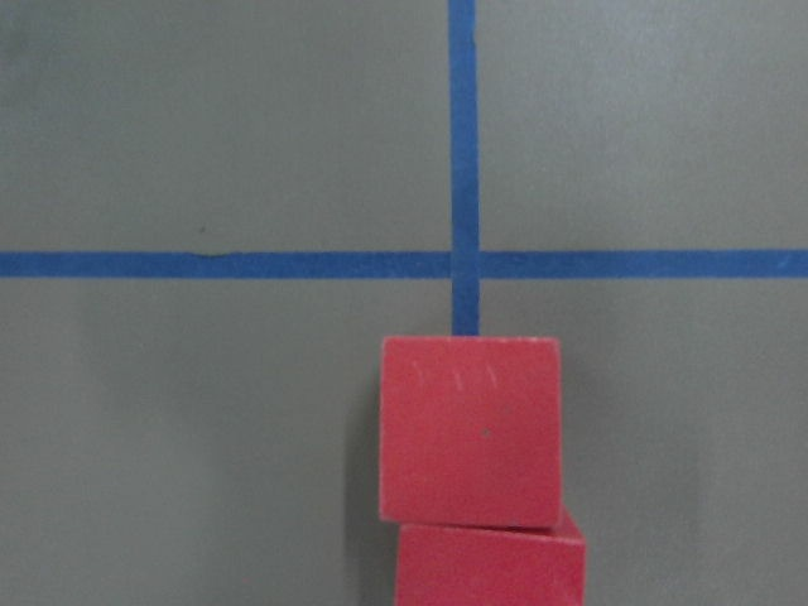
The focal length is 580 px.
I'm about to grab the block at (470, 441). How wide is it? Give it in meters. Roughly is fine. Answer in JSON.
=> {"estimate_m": 0.05}
